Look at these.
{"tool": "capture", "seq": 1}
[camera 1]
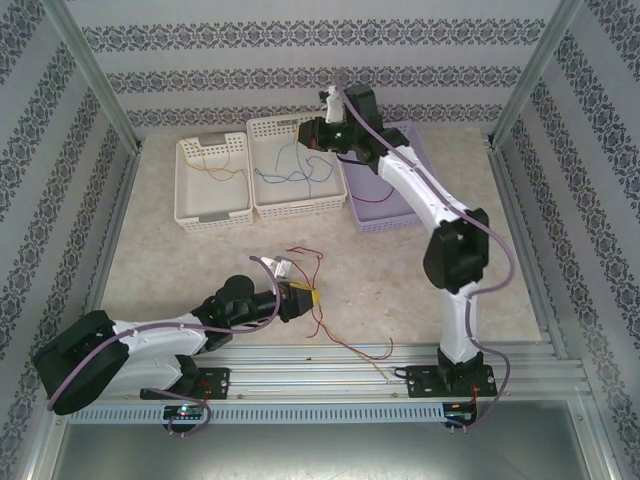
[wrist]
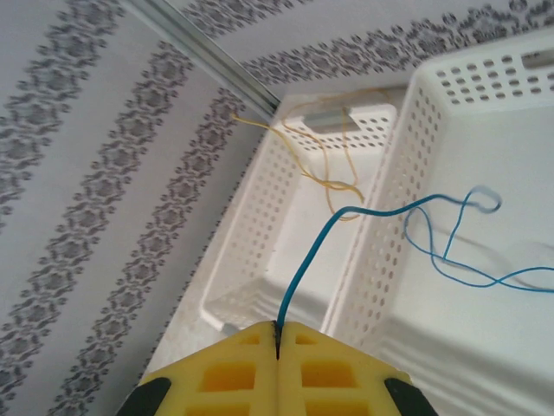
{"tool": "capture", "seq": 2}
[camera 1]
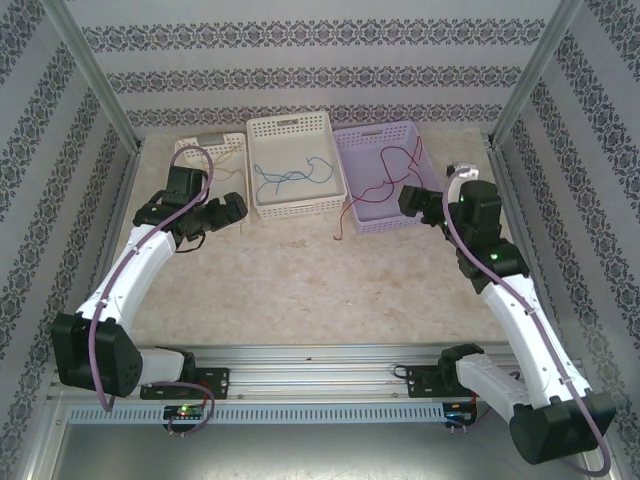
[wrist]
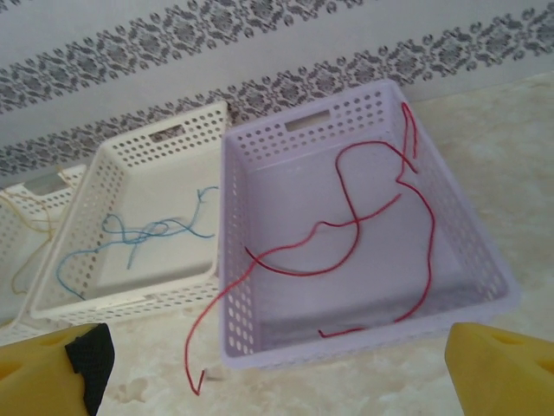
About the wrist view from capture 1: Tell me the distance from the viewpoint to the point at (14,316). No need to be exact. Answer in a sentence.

The point at (14,316) is at a depth of 22 inches.

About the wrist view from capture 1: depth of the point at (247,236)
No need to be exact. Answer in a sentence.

From the lens, the point at (247,236) is about 19 inches away.

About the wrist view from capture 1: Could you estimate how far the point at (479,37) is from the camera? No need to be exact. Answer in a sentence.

Looking through the camera, the point at (479,37) is about 13 inches away.

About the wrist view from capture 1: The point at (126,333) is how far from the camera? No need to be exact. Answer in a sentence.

Along the camera's viewing axis, the point at (126,333) is 26 inches out.

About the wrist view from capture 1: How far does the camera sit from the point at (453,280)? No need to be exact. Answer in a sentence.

The z-distance from the camera to the point at (453,280) is 13 inches.

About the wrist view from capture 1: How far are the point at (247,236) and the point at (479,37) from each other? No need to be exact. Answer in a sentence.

The segment joining the point at (247,236) and the point at (479,37) has a length of 14 inches.

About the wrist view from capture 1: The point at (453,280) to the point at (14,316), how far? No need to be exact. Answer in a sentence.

A straight line from the point at (453,280) to the point at (14,316) would be 26 inches long.

